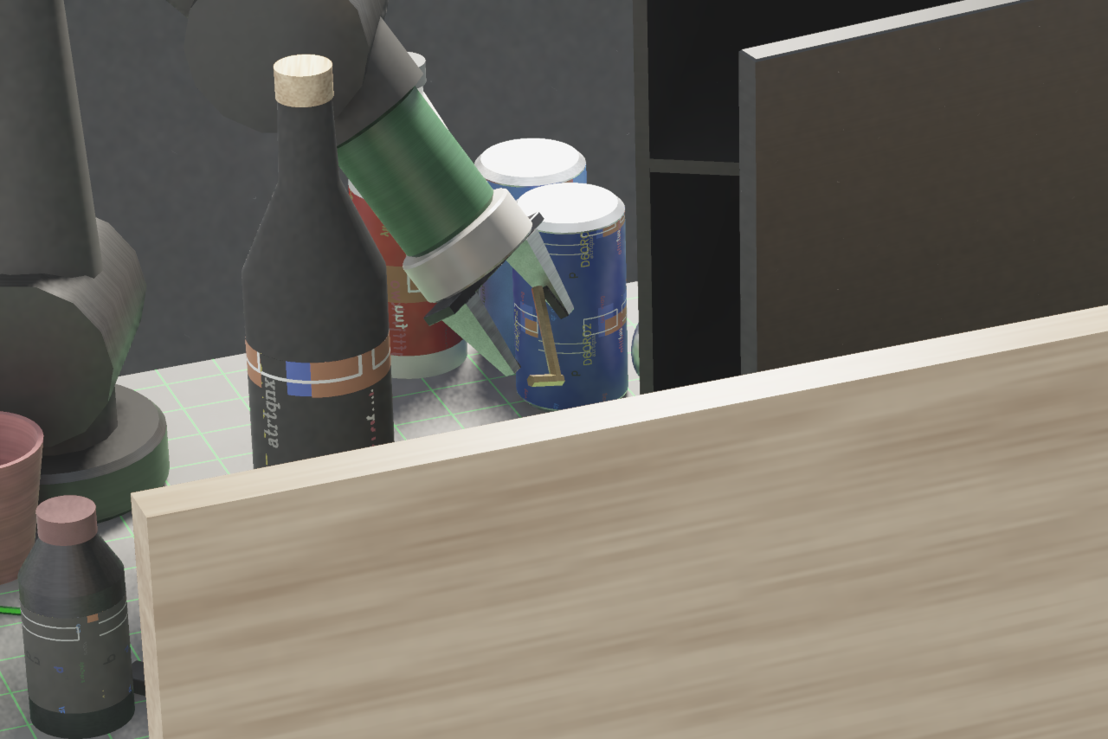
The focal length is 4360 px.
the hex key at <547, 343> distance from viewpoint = 2.42 metres.
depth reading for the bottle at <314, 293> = 2.25 metres.
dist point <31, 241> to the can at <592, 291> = 0.33 metres.
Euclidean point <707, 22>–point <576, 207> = 0.27 metres.
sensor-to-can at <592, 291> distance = 2.51 metres.
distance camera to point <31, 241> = 2.38 metres.
